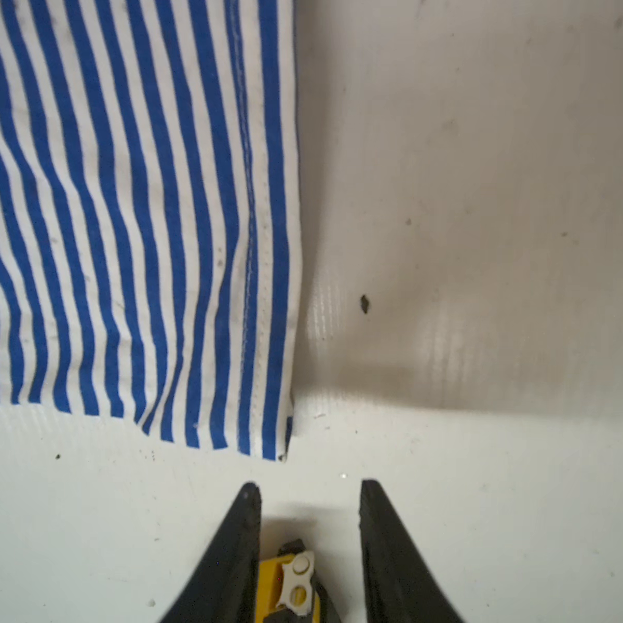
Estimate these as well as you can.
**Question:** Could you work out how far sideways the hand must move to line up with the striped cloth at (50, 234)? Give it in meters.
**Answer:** left 0.08 meters

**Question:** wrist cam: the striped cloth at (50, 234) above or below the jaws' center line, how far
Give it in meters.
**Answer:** up 0.06 meters

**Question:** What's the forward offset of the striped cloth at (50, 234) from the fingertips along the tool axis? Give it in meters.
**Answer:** 0.04 meters

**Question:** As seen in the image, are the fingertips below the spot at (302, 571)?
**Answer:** no

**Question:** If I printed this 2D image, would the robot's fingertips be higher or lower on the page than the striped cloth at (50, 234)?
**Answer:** lower

